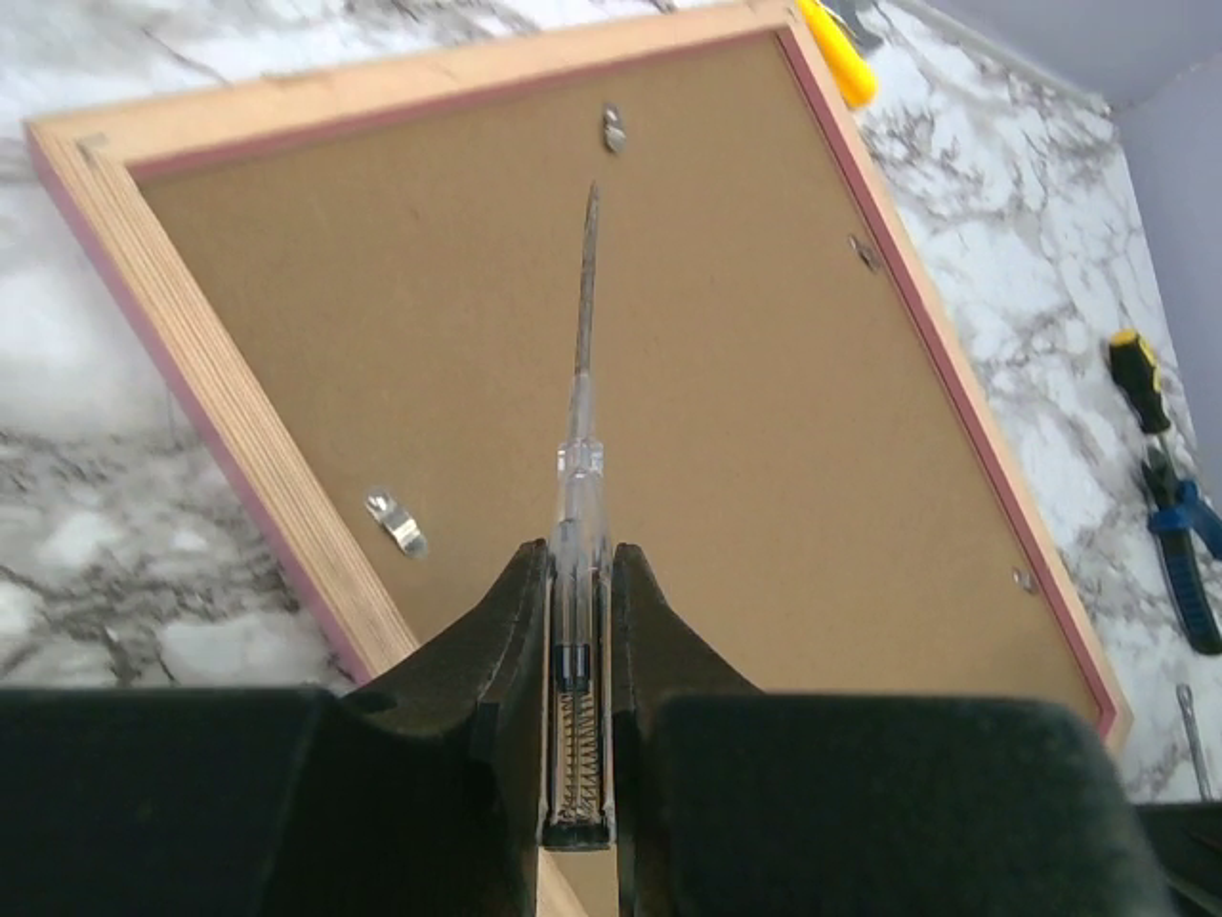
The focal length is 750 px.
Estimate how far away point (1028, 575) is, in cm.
40.4
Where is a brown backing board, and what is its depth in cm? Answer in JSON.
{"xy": [354, 297], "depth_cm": 22.4}
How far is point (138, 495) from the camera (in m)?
0.19
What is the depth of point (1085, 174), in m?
0.59
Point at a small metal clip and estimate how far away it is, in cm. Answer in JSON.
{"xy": [384, 507], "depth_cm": 21.6}
